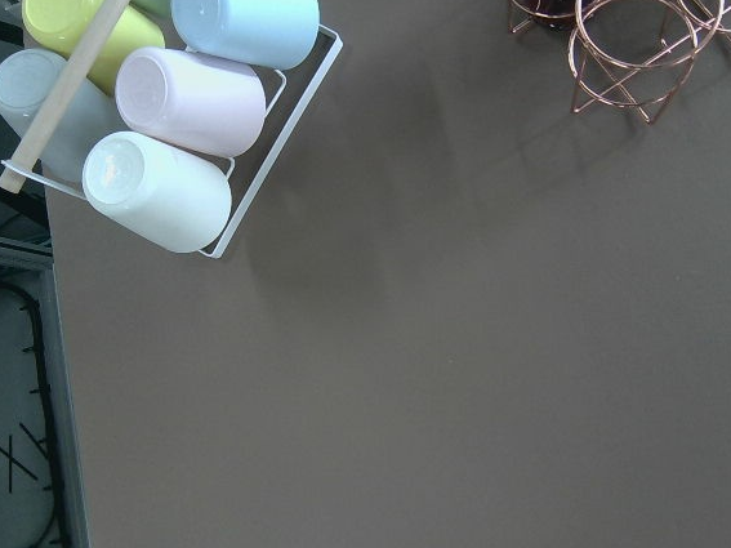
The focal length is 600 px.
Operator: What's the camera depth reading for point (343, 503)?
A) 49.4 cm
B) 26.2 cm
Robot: A
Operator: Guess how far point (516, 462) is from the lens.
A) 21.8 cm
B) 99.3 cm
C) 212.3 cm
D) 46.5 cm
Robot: D
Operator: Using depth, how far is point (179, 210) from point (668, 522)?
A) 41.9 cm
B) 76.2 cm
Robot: A
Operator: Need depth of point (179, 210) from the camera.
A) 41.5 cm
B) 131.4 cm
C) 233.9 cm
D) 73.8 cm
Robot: A
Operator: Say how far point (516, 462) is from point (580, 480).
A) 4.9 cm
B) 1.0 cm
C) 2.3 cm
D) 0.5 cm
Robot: A
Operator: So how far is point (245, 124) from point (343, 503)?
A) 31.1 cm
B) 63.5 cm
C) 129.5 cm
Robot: A
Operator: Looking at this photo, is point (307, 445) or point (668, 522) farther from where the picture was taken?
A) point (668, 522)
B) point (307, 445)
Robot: B
